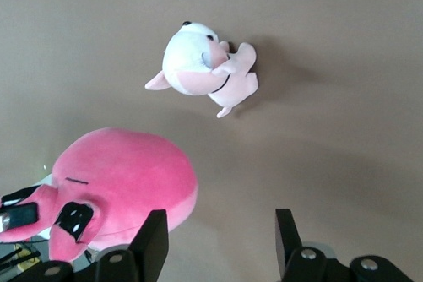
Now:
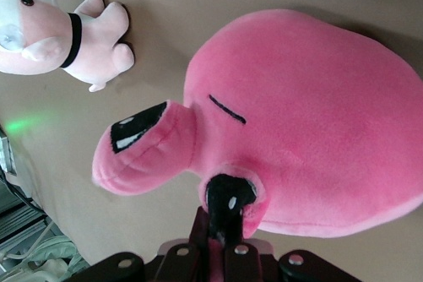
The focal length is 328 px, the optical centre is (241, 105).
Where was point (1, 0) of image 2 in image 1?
[196, 37]
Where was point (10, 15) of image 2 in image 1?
[204, 46]
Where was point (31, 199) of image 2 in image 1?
hidden
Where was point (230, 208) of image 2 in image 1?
moved
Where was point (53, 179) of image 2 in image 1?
hidden
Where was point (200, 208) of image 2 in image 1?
on the gripper
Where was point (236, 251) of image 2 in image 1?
on the gripper
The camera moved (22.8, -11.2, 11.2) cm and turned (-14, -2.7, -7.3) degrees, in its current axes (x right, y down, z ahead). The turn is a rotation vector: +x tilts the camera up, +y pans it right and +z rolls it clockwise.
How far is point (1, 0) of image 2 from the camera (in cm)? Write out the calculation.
Same point in image 1: (196, 37)
Lens distortion: small
With the camera's turn undone = (196, 37) rotated by (14, 2.7, 7.3) degrees = (224, -57)
Parallax in x = 224 - 1 = 223 px
Pixels from centre = 224 - 241 = -17 px
Depth = (focal length × move right - pixels from centre × move ahead) / parallax = (328 × 22.8 - (-17) × 11.2) / 223 = (7478.4 - (-190.4)) / 223 = 7668.8 / 223 = 34.4 cm
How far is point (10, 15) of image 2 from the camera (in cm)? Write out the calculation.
Same point in image 1: (204, 46)
Lens distortion: small
With the camera's turn undone = (204, 46) rotated by (14, 2.7, 7.3) degrees = (231, -45)
Parallax in x = 231 - 10 = 221 px
Pixels from centre = 231 - 241 = -10 px
Depth = (focal length × move right - pixels from centre × move ahead) / parallax = (328 × 22.8 - (-10) × 11.2) / 221 = (7478.4 - (-112)) / 221 = 7590.4 / 221 = 34.3 cm
